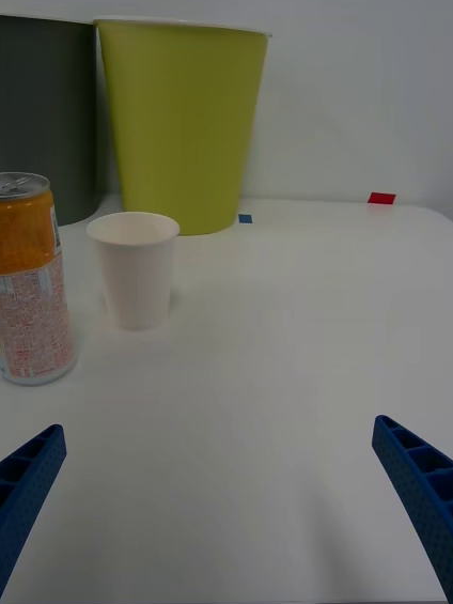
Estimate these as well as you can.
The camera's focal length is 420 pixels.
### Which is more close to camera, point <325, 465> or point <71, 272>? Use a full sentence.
In this photo, of point <325, 465> and point <71, 272>, the one closer to the camera is point <325, 465>.

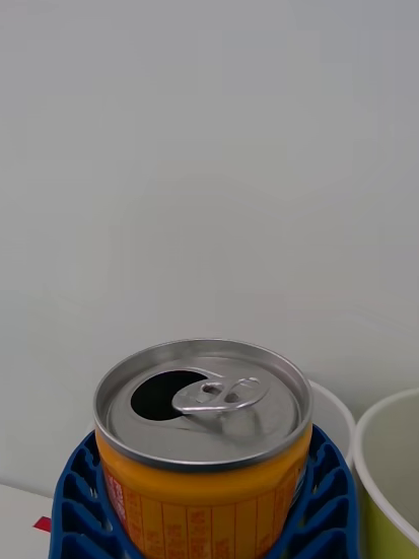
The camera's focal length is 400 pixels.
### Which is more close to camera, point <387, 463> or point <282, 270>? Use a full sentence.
In this photo, of point <387, 463> and point <282, 270>, the one closer to the camera is point <387, 463>.

